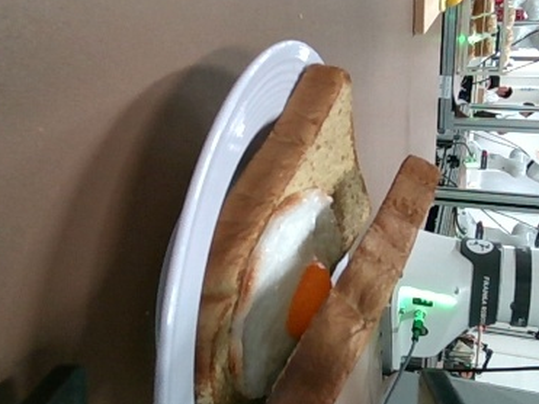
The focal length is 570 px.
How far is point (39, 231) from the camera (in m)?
0.15
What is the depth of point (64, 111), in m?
0.15
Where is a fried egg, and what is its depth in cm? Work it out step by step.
Position in the image: (301, 236)
Endpoints: (235, 379), (325, 195)
Apparent size = sqrt((325 - 235)^2 + (379 - 195)^2) = 205 px
Physical size: about 8.6 cm
Depth = focal length * physical size / apparent size = 570 * 8.6 / 205 = 23.9 cm
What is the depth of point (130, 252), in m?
0.19
